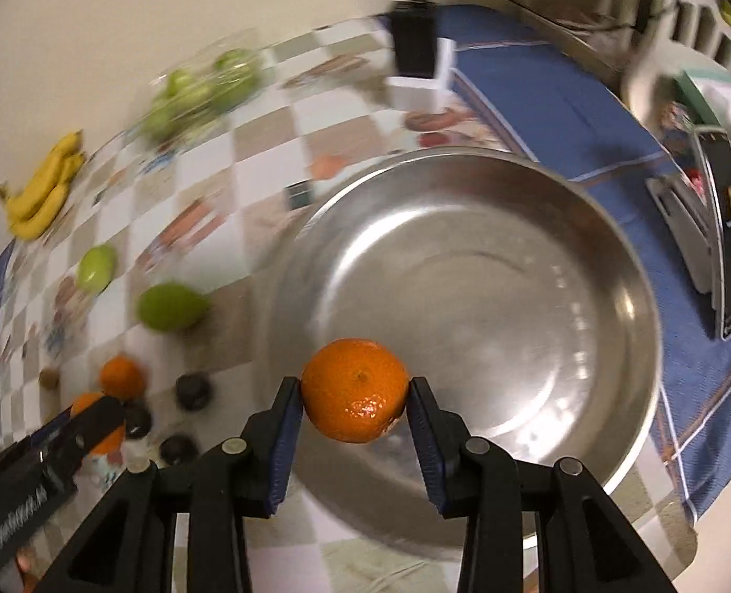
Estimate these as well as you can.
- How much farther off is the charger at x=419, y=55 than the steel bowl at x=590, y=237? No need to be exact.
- about 4 centimetres
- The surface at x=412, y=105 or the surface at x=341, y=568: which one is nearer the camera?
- the surface at x=341, y=568
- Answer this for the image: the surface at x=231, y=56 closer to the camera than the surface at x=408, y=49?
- no
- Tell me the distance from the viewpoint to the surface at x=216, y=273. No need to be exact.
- about 22 centimetres
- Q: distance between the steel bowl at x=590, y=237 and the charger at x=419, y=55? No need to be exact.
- about 19 centimetres
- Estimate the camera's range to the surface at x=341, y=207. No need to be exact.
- about 19 centimetres
